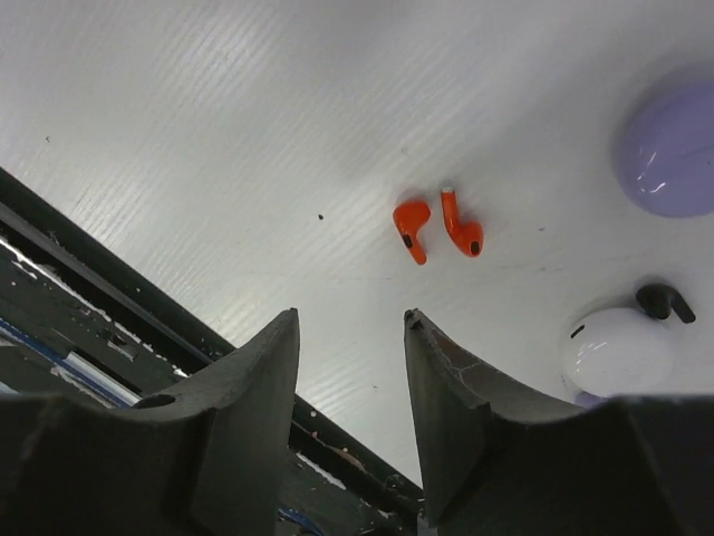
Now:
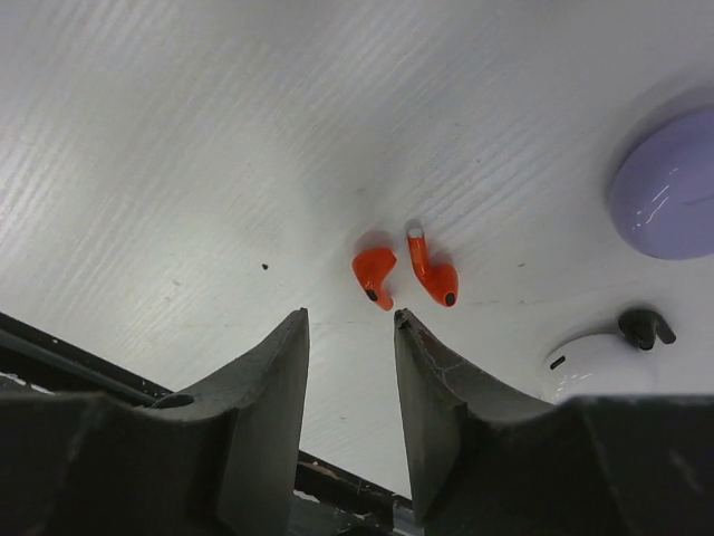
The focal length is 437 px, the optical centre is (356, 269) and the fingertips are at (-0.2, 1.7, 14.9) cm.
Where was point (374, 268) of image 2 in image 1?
[411, 220]
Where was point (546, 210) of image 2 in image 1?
[562, 176]
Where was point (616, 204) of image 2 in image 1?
[622, 170]
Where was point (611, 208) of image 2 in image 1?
[619, 174]
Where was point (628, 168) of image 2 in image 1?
[631, 135]
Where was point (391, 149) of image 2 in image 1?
[429, 114]
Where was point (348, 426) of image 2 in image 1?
[380, 398]
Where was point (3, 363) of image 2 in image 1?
[97, 301]
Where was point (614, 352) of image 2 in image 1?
[631, 321]
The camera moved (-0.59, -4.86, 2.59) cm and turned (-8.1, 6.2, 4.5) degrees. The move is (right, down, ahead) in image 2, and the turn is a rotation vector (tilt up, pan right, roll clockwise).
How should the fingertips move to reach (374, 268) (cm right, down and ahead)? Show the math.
Same point in image 1: (411, 220)
Lens distortion: small
Corrected for the turn = (411, 220) rotated by (8.1, -6.2, -4.5) degrees = (358, 154)
Shift in y = 154 - 268 = -114 px
Pixels from centre = 154 - 269 = -115 px
Depth = (focal length * move down - pixels from centre * move ahead) / shift = (437 * (-4.86) - (-115) * 2.59) / (-114) = (-2123.82 - (-297.85)) / (-114) = -1825.97 / (-114) = 16.0 cm
Right of the camera = (x - centre x) * depth / focal length = (374 - 356) * 16.0 / 437 = 0.7 cm
Down from the camera = (y - centre y) * depth / focal length = (268 - 269) * 16.0 / 437 = 0.0 cm
From the fingertips = (right, down, depth) - fingertips = (0.7, 0.0, 16.0) - (-0.2, 1.7, 14.9) = (0.9, -1.7, 1.1) cm
Would closing now pinch that exact spot? no
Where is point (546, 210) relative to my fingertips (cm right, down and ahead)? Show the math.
Same point in image 1: (562, 176)
Lens distortion: small
Corrected for the turn = (562, 176) rotated by (8.1, -6.2, -4.5) degrees = (504, 100)
Shift in y = 100 - 210 = -110 px
Pixels from centre = 100 - 269 = -169 px
Depth = (focal length * move down - pixels from centre * move ahead) / shift = (437 * (-4.86) - (-169) * 2.59) / (-110) = (-2123.82 - (-437.71)) / (-110) = -1686.11 / (-110) = 15.3 cm
Right of the camera = (x - centre x) * depth / focal length = (546 - 356) * 15.3 / 437 = 6.7 cm
Down from the camera = (y - centre y) * depth / focal length = (210 - 269) * 15.3 / 437 = -2.1 cm
From the fingertips = (right, down, depth) - fingertips = (6.7, -2.1, 15.3) - (-0.2, 1.7, 14.9) = (6.9, -3.8, 0.4) cm
Would closing now pinch that exact spot? no
